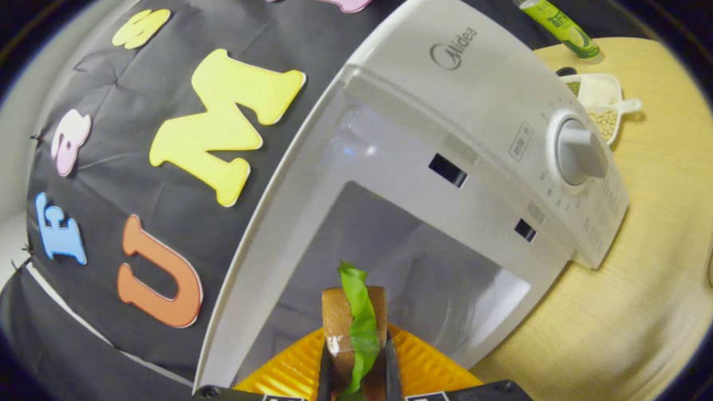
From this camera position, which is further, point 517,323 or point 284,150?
point 284,150

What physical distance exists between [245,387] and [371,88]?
0.471 ft

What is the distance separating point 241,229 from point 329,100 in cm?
51.5

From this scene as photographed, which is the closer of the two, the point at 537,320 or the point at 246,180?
the point at 537,320

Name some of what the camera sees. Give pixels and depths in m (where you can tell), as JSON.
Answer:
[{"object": "control knob", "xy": [580, 154]}, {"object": "sandwich", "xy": [356, 320], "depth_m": 0.106}]

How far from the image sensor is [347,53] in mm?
487

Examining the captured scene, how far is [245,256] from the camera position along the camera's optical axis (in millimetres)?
112

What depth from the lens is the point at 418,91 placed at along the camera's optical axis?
99mm

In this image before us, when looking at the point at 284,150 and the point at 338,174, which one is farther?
the point at 284,150

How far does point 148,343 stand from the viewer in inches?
20.74

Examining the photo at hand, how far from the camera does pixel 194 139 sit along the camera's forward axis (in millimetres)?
499

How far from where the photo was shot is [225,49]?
475mm

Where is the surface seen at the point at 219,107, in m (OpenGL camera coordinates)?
(-0.313, 0.258, -0.499)

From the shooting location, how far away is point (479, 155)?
11.4cm

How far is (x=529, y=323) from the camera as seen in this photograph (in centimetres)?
17.6

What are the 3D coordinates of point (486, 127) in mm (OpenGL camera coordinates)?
(62, 41, -107)

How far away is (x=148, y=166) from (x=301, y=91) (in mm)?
437
